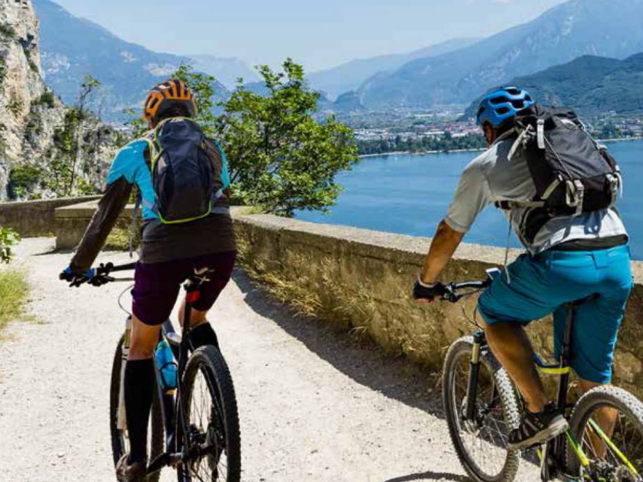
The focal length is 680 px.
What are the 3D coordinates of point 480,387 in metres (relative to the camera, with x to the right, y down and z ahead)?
(0.74, 0.68, 3.16)

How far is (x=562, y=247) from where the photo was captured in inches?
89.2

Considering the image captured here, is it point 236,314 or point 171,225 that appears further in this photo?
point 236,314

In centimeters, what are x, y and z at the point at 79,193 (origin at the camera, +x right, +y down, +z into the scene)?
(-1100, -218, 3171)

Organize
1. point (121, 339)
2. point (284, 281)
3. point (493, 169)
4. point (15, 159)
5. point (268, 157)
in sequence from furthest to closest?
1. point (15, 159)
2. point (268, 157)
3. point (284, 281)
4. point (121, 339)
5. point (493, 169)

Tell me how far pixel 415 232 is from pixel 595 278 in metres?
66.0

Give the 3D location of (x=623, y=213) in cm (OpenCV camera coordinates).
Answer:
(3492, -324, 7762)

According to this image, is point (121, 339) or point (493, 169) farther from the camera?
point (121, 339)

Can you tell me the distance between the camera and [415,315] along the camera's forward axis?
15.9 ft

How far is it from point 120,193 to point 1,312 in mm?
5246

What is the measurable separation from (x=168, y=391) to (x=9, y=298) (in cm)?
561

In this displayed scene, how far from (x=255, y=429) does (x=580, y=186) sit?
2713 millimetres

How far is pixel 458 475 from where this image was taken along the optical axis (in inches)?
135

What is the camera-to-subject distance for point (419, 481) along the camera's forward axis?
11.1ft

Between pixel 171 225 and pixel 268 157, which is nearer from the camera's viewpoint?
pixel 171 225

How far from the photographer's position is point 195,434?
110 inches

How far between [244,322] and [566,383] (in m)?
4.71

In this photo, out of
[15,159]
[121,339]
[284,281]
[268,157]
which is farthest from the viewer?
[15,159]

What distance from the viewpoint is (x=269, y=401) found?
4.69 meters

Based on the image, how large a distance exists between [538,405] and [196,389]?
1354 millimetres

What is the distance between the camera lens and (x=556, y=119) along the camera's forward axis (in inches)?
93.2

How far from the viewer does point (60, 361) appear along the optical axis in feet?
19.2

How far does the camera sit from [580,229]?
226 cm
